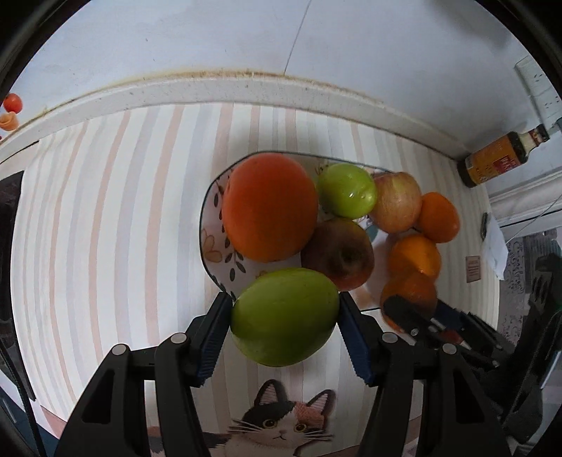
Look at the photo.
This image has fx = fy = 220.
Which is nearer in depth, the spot at pixel (x=272, y=193) or the spot at pixel (x=394, y=91)? Answer in a sentence. Weighing the spot at pixel (x=272, y=193) against the spot at pixel (x=394, y=91) for camera distance, the nearer is the spot at pixel (x=272, y=193).
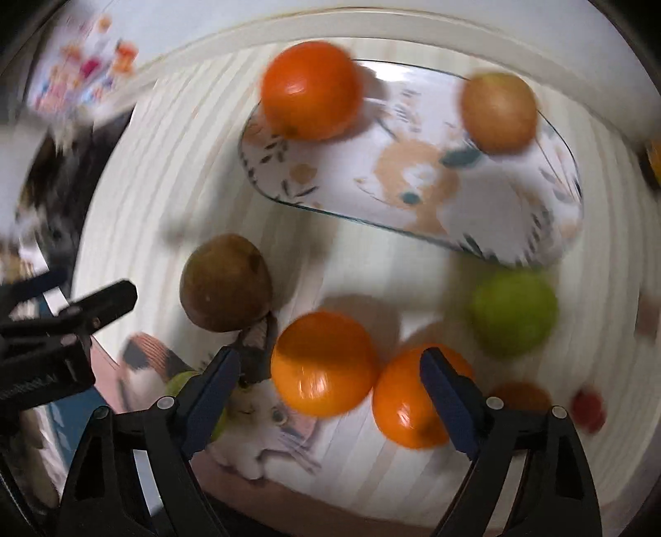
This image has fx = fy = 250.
Which is nearer in depth, the spot at pixel (x=296, y=491) or the spot at pixel (x=367, y=386)? Answer in a sentence. Weighing the spot at pixel (x=296, y=491) against the spot at pixel (x=367, y=386) for camera distance, the nearer is the spot at pixel (x=367, y=386).
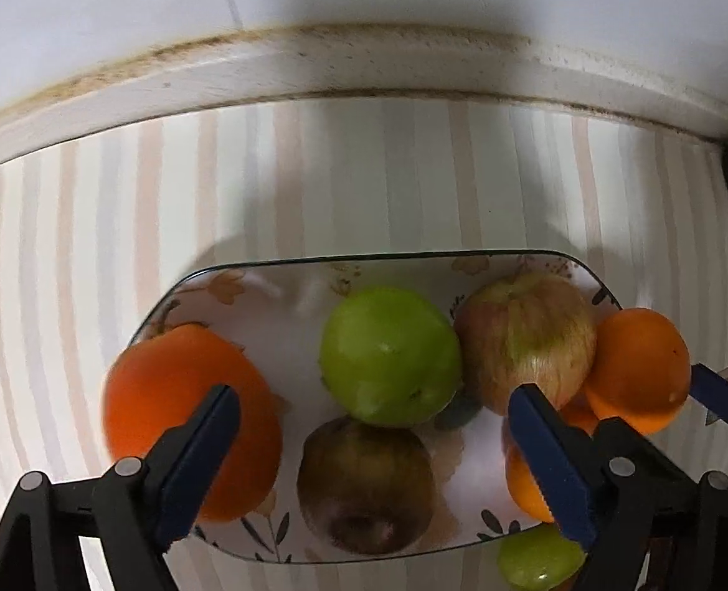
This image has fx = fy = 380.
Which is nearer in depth, the spot at pixel (x=474, y=207) or the spot at pixel (x=403, y=63)? Answer in a sentence. Weighing the spot at pixel (x=474, y=207) against the spot at pixel (x=403, y=63) for camera distance, the nearer is the spot at pixel (x=403, y=63).
